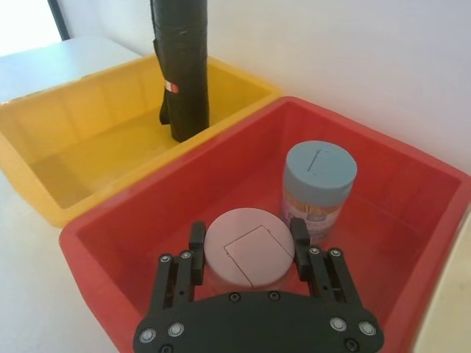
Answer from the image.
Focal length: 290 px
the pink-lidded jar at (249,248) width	4.9 cm
